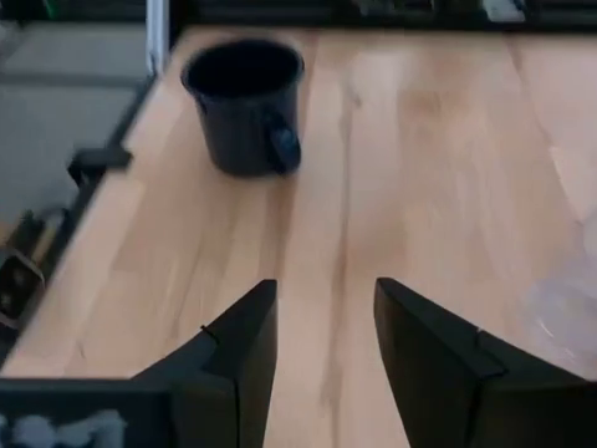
grip width for the dark mug: 7.8 centimeters.
the dark mug max extent: 11.9 centimeters.
the dark mug depth estimate: 36.6 centimeters.
